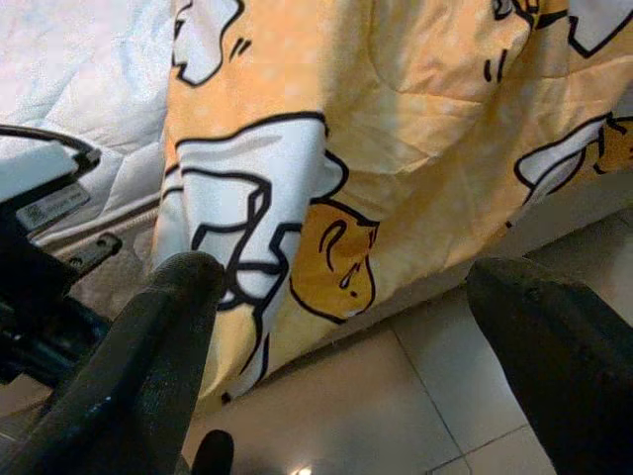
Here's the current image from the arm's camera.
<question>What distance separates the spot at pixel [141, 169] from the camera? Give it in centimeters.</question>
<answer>36.2 cm</answer>
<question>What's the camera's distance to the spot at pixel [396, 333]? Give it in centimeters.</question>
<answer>78.3 cm</answer>
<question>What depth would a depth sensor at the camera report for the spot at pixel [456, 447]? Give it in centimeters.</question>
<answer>66.5 cm</answer>
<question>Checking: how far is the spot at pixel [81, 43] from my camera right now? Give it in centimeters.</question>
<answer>41.7 cm</answer>
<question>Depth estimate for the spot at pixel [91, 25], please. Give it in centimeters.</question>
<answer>43.6 cm</answer>
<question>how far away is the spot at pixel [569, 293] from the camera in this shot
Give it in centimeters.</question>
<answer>7.3 cm</answer>
